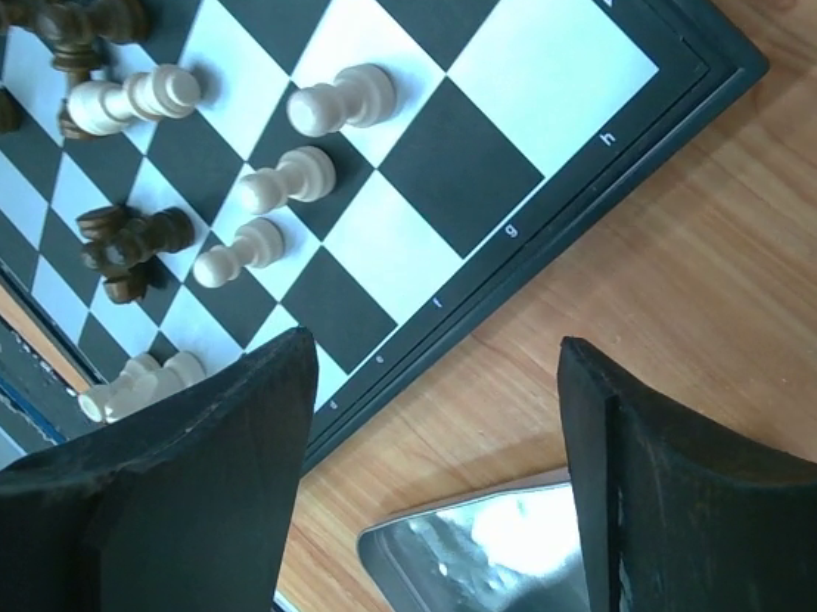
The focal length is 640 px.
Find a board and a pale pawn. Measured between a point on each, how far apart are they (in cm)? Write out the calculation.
Board: pixel (564, 58), depth ~ 14.2 cm
Pale pawn: pixel (298, 180), depth ~ 18.2 cm
Offset in the image plane ~ 7.3 cm
Depth offset = 18.2 - 14.2 = 4.0 cm
Straight-line distance = sqrt(offset in the image plane**2 + depth offset**2) = sqrt(7.3**2 + 4.0**2) = 8.3 cm
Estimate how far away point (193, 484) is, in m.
0.08
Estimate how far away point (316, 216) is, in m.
0.20
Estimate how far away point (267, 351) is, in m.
0.13
